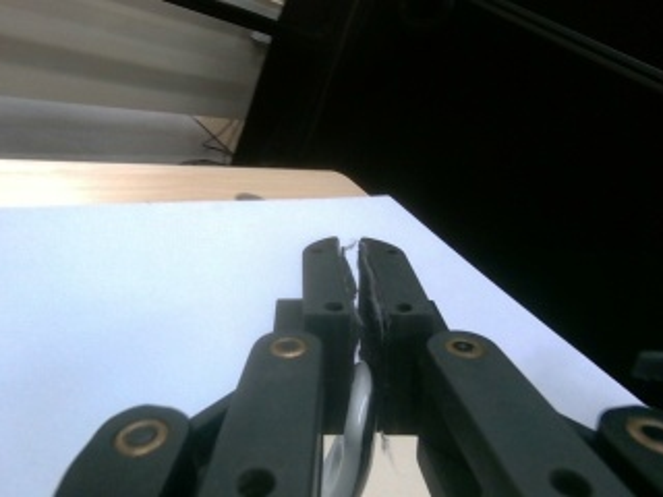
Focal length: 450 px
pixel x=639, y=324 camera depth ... 104.0 cm
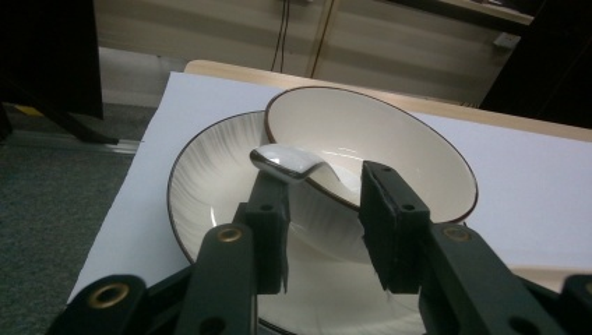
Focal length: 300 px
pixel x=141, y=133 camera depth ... 121.7 cm
